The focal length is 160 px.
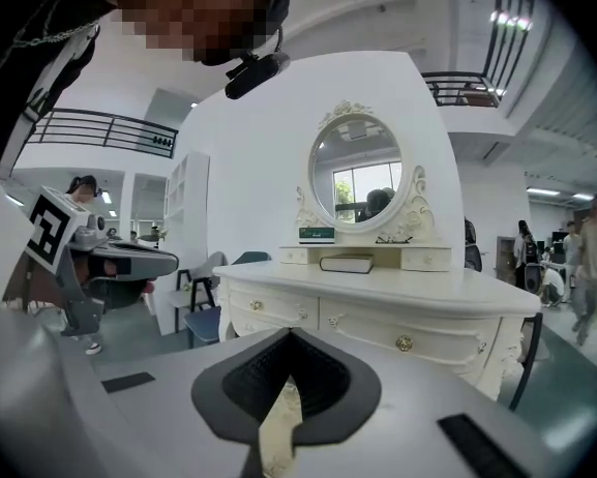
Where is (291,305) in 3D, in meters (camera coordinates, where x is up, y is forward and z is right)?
(-0.178, 0.393, -0.019)

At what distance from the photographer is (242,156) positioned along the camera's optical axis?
104.1 cm

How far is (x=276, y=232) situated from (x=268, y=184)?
29.1cm

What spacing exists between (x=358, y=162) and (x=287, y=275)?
0.578m

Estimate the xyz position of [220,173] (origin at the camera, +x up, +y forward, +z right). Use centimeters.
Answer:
(57.0, 120.6, -65.6)

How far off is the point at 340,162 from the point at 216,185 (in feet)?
3.479

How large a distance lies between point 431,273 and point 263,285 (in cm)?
49.2

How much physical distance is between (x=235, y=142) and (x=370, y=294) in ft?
4.526

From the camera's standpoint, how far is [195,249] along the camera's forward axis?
1.292 metres

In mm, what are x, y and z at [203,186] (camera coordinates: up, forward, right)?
(525, 1358, -926)

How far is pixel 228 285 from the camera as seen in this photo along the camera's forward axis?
519 mm

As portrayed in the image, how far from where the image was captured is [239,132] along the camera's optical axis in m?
1.080

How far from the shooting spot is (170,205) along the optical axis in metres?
1.554

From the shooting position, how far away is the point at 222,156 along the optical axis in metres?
1.201

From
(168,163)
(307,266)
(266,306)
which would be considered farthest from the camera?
(168,163)

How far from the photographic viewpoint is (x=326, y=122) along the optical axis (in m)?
0.643

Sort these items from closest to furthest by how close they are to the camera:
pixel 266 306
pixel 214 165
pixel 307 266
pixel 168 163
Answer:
1. pixel 266 306
2. pixel 307 266
3. pixel 214 165
4. pixel 168 163

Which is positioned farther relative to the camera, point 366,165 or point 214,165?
point 214,165

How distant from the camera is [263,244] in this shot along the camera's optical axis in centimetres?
91.0

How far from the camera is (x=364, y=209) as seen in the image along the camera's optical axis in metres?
0.625

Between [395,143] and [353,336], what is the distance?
2.313ft

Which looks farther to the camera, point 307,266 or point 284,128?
point 284,128
